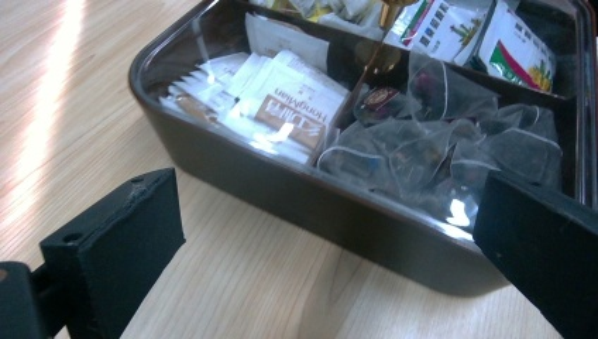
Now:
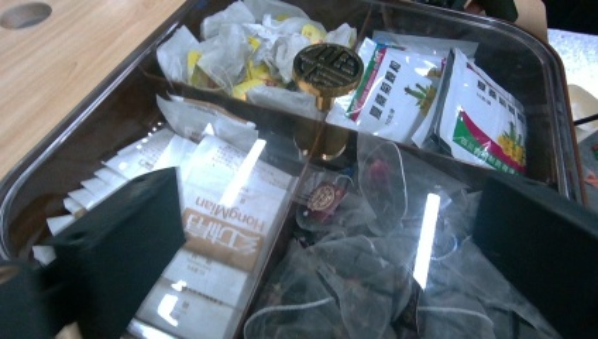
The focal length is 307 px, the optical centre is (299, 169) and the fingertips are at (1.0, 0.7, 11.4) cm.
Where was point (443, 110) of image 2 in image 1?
[483, 39]
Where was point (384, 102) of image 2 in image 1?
[432, 34]
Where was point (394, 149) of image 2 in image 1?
[440, 64]
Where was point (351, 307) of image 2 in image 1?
[397, 166]
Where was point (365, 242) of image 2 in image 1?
[411, 125]
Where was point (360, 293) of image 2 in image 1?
[404, 160]
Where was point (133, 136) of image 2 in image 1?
[218, 52]
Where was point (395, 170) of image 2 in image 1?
[439, 79]
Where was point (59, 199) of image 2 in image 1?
[166, 86]
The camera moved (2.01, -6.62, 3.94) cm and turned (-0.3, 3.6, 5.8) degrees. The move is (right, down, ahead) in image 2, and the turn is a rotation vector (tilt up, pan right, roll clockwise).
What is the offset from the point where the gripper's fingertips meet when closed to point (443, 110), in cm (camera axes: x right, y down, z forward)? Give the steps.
Same point in image 1: (483, 39)
Lens distortion: small
Without the rotation = (483, 39) rotated by (0.3, -3.6, -5.8) degrees = (445, 25)
Parallax in y = 25 - 110 = -85 px
Pixels from centre = 25 - 169 = -144 px
Depth = (focal length · move down - pixels from centre · move ahead) / parallax = (307 · (-6.62) - (-144) · 3.94) / (-85) = (-2032.34 - (-567.36)) / (-85) = -1464.98 / (-85) = 17.2 cm
Right of the camera = (x - centre x) · depth / focal length = (443 - 299) · 17.2 / 307 = 8.1 cm
Down from the camera = (y - centre y) · depth / focal length = (110 - 169) · 17.2 / 307 = -3.3 cm
From the fingertips = (right, down, depth) - fingertips = (8.1, -3.3, 17.2) - (1.0, 0.7, 11.4) = (7.1, -4.0, 5.8) cm
If I closed now, would that point be between the fingertips? no
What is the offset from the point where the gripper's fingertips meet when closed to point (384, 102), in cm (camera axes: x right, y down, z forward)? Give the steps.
Same point in image 1: (432, 34)
Lens distortion: small
Without the rotation = (432, 34) rotated by (0.3, -3.6, -5.8) degrees = (396, 24)
Parallax in y = 24 - 102 = -78 px
Pixels from centre = 24 - 169 = -145 px
Depth = (focal length · move down - pixels from centre · move ahead) / parallax = (307 · (-6.62) - (-145) · 3.94) / (-78) = (-2032.34 - (-571.3)) / (-78) = -1461.04 / (-78) = 18.7 cm
Right of the camera = (x - centre x) · depth / focal length = (384 - 299) · 18.7 / 307 = 5.2 cm
Down from the camera = (y - centre y) · depth / focal length = (102 - 169) · 18.7 / 307 = -4.1 cm
From the fingertips = (right, down, depth) - fingertips = (5.2, -4.1, 18.7) - (1.0, 0.7, 11.4) = (4.2, -4.8, 7.3) cm
If I closed now, would that point be between the fingertips? no
